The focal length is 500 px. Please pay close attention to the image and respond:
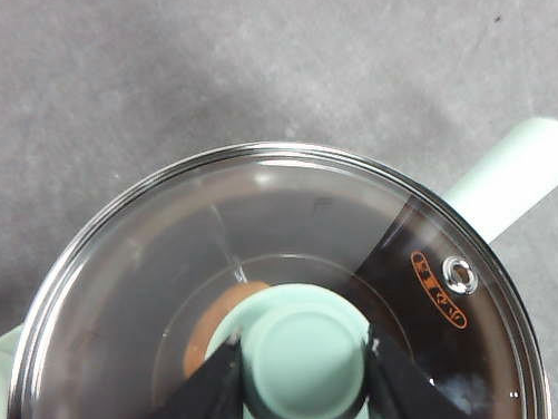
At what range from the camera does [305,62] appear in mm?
366

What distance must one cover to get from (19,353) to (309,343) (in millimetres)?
90

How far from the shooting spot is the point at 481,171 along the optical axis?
0.703 ft

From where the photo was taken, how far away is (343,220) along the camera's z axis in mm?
185

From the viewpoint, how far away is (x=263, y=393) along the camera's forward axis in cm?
11.0

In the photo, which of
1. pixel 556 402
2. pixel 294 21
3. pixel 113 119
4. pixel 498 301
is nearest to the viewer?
pixel 498 301

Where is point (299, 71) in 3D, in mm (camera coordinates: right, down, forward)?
(14, -98, 363)

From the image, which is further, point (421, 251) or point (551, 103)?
point (551, 103)

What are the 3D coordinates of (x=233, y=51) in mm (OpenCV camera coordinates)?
(-32, -112, 367)

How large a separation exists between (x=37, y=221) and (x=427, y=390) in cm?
29.2

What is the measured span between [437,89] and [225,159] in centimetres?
23.8

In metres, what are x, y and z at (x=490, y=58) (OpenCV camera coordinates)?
(0.156, -0.111, 0.371)

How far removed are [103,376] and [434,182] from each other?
0.247m

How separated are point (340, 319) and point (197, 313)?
0.254ft

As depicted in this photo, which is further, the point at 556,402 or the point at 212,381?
the point at 556,402

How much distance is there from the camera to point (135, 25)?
1.219ft

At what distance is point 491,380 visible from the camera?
0.160 meters

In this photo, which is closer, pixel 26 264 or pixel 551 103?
pixel 26 264

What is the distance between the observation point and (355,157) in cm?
18.1

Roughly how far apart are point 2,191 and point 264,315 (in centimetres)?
27.0

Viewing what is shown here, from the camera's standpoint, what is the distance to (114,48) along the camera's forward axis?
36.4 centimetres

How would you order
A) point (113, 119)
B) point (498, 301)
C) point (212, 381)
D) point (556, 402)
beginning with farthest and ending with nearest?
point (113, 119), point (556, 402), point (498, 301), point (212, 381)

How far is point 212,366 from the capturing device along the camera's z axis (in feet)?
0.336
